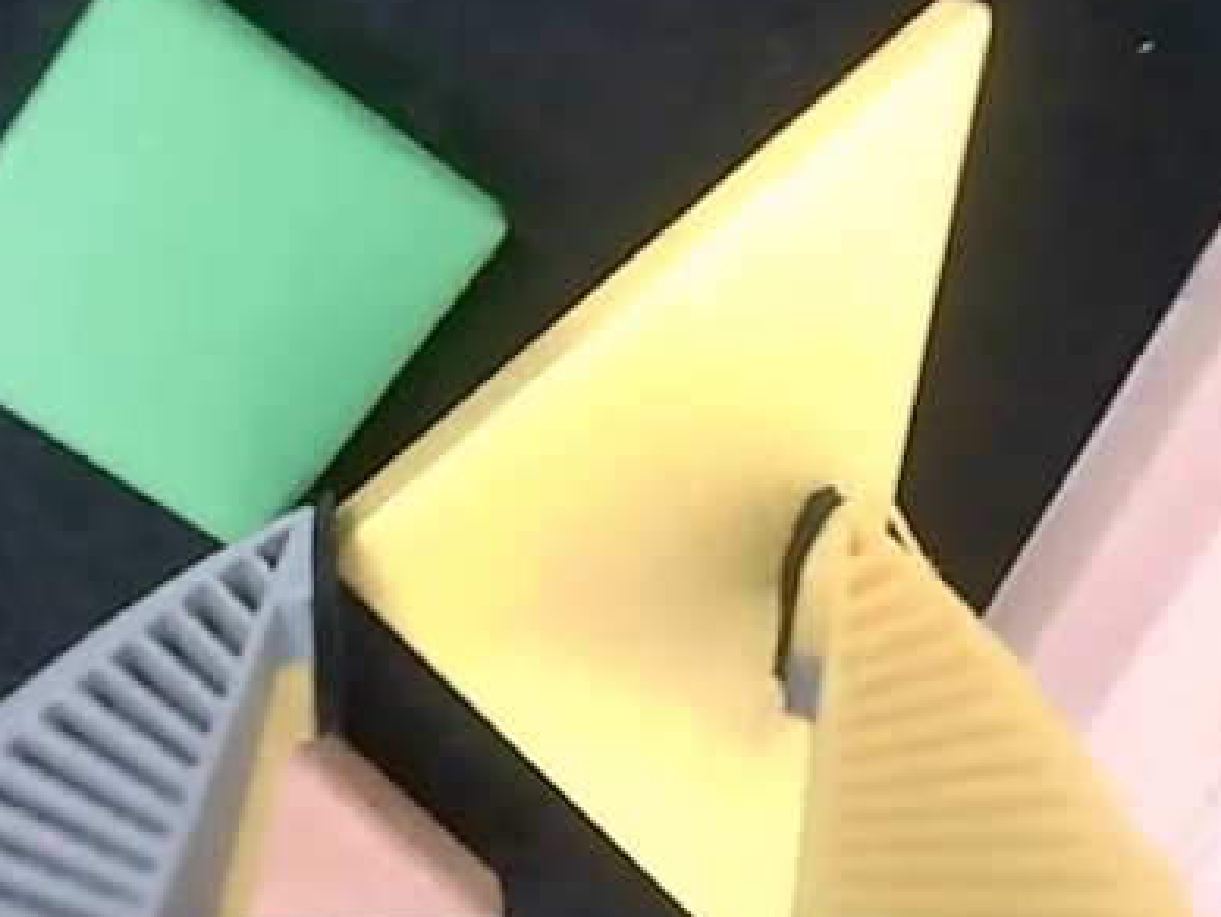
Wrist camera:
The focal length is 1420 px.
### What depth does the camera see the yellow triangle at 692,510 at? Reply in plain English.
11.8 centimeters.

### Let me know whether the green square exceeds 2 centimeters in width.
Yep

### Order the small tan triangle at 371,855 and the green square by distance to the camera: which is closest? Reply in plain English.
I'd say the green square.

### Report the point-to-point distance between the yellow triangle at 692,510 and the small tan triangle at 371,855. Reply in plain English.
I get 4.5 centimeters.

